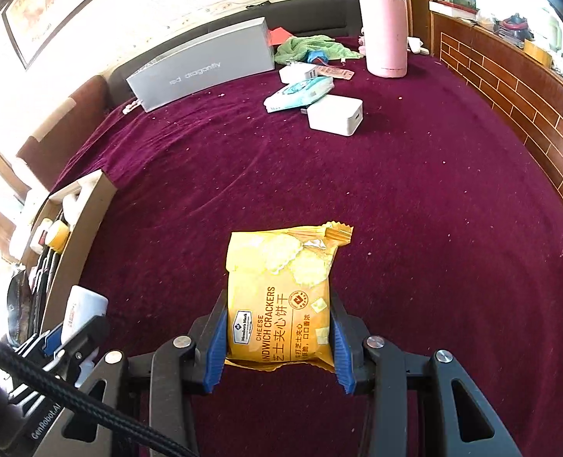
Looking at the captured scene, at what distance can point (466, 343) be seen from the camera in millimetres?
102

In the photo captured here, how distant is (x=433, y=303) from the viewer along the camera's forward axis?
12.3cm

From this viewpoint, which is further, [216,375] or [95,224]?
[95,224]

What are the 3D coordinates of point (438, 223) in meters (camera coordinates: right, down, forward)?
(0.118, -0.005, 0.151)

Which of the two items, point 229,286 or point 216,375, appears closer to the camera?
point 216,375

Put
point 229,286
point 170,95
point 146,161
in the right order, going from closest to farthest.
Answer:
1. point 229,286
2. point 146,161
3. point 170,95

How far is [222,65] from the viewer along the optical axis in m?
0.35

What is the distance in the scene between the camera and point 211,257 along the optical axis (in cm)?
17.7

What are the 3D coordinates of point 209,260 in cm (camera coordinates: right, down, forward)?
(-5.5, 2.4, 17.6)

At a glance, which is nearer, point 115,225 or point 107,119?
point 115,225

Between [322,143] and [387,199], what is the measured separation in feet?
0.30

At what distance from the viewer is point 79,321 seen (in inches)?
4.49

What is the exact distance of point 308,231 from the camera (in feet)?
0.40

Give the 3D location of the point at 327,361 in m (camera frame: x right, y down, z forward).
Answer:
(0.020, 0.056, 0.088)

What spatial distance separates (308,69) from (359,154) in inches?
7.48

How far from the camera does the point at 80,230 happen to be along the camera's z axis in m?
0.20

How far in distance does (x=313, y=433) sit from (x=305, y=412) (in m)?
0.01

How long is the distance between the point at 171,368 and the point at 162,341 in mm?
108

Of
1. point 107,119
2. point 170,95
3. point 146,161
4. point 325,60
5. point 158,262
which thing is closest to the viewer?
point 158,262

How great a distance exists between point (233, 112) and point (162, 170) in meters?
0.13

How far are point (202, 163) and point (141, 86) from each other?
0.30 meters

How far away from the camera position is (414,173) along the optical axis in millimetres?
181

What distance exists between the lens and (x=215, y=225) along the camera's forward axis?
19.4 centimetres
